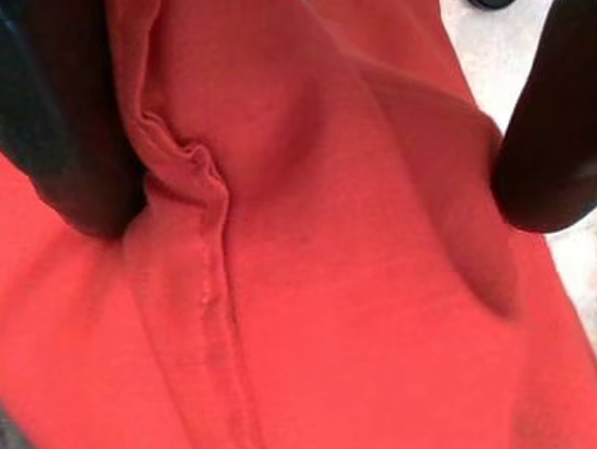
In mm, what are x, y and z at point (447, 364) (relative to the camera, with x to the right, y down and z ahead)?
(21, 19, 82)

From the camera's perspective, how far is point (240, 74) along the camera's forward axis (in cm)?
7.8

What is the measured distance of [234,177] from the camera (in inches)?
3.07

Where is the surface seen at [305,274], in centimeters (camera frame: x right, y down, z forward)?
(0.1, 0.7, 7.8)

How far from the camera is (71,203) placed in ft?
0.253

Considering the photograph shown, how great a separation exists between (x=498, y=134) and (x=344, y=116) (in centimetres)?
3.7

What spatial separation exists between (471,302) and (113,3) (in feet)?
0.195

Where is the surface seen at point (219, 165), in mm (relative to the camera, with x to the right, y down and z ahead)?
(-10, -7, 77)

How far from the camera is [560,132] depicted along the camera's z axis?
0.249 feet

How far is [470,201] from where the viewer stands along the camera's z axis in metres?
0.094

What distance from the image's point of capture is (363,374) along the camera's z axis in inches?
3.13

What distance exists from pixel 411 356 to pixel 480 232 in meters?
0.025

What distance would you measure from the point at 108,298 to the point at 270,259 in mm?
32

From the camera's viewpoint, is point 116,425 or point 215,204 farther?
point 116,425

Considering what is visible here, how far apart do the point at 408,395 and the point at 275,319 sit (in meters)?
0.021

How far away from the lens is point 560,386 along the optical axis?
0.349ft

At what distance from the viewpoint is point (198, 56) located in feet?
0.250

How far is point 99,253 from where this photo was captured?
98 mm
